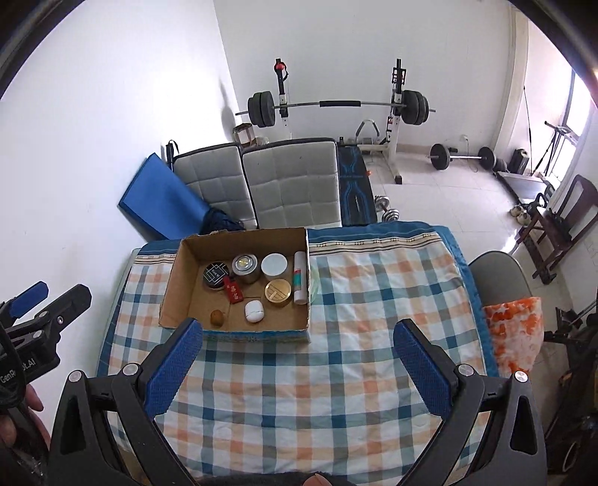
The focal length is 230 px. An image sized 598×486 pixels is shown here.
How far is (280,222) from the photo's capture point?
1080 mm

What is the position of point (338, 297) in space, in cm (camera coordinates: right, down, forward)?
(9.8, 10.5, 54.2)

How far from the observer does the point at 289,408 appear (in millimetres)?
398

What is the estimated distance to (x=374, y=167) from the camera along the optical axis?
6.596 ft

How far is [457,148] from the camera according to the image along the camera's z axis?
198.8 cm

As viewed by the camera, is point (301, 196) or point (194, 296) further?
point (301, 196)

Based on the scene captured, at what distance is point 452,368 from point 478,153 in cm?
311.1

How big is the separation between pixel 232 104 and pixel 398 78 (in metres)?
1.466

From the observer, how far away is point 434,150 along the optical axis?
1870 mm

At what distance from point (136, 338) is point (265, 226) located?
75.7cm

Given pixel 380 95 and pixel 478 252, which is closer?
pixel 478 252

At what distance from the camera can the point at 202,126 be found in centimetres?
126.5

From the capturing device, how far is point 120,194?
2.191 ft

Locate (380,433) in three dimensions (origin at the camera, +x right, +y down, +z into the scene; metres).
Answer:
(0.168, 0.363, 0.337)

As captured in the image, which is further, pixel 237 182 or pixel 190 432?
pixel 237 182

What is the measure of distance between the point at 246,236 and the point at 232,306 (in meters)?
0.180

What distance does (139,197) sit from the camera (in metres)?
0.731

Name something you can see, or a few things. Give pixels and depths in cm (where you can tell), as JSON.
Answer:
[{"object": "open cardboard box", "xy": [176, 284], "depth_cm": 51.4}, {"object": "checked tablecloth", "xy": [336, 374], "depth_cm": 43.4}, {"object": "orange patterned cloth", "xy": [516, 333]}]
